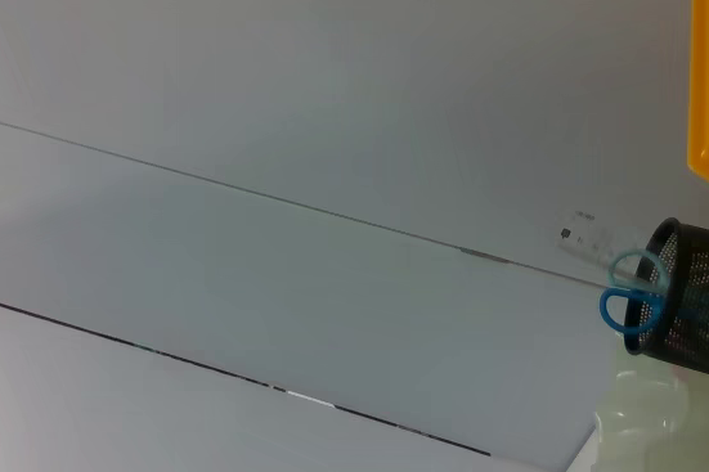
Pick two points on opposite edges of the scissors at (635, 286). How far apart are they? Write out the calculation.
Actual span ≈ 5.3 cm
Edges: (623, 333), (645, 251)
Span in pixels = sqrt((645 - 623)^2 + (333 - 251)^2) = 85 px
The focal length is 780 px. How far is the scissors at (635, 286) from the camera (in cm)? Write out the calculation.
Depth = focal length * actual span / span in pixels = 780 * 5.3 / 85 = 48.6 cm
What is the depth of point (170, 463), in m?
1.032
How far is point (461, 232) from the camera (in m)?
0.759
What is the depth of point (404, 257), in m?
0.814
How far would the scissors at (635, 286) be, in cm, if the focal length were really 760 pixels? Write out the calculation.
Depth = focal length * actual span / span in pixels = 760 * 5.3 / 85 = 47.4 cm
